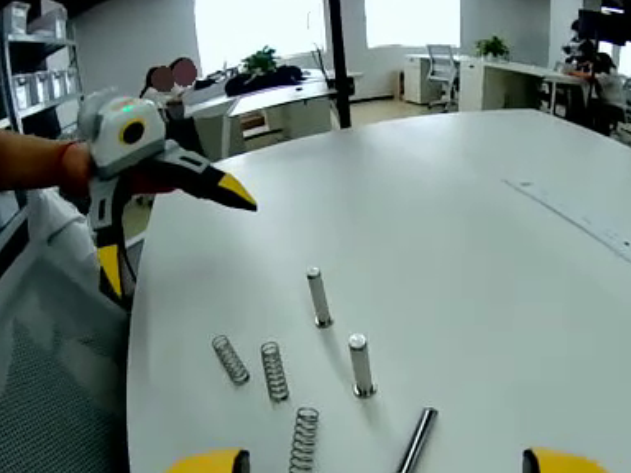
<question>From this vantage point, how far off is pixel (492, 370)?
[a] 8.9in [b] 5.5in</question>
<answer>a</answer>
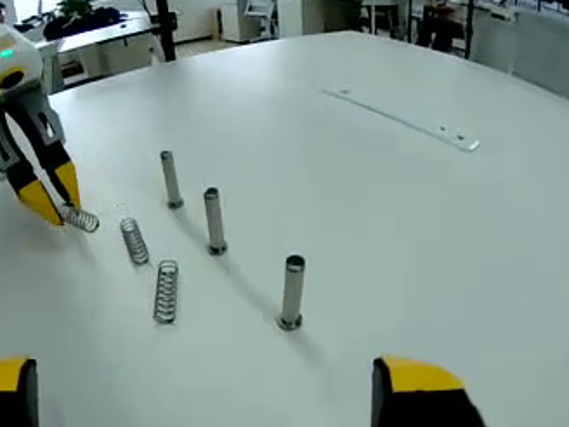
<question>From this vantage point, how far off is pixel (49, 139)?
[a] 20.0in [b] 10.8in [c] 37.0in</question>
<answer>b</answer>
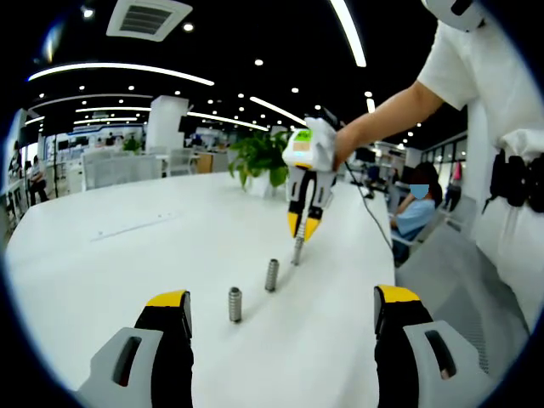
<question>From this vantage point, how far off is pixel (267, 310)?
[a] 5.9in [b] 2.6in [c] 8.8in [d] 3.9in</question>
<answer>c</answer>
